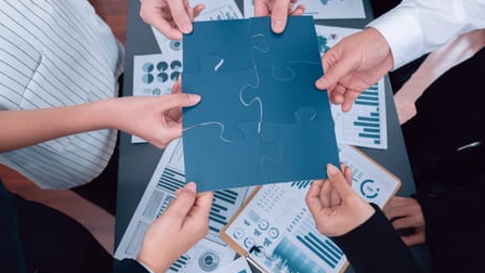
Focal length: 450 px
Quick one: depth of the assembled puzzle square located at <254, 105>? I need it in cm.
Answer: 79.2 cm
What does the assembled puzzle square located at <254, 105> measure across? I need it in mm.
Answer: 290 mm
